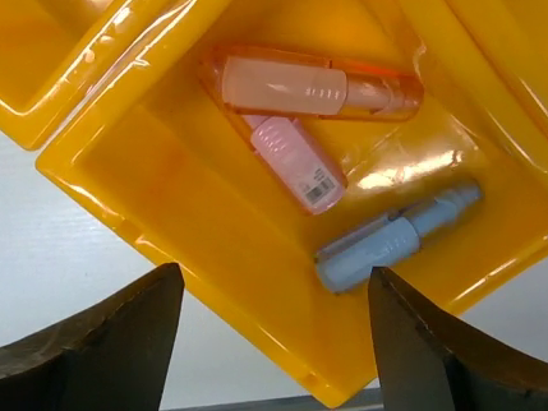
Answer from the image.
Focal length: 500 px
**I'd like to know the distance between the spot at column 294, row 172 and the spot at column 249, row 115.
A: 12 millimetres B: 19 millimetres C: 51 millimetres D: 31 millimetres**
D

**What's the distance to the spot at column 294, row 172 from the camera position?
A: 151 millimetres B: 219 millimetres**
B

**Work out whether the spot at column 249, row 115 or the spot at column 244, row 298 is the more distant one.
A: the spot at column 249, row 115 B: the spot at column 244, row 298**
A

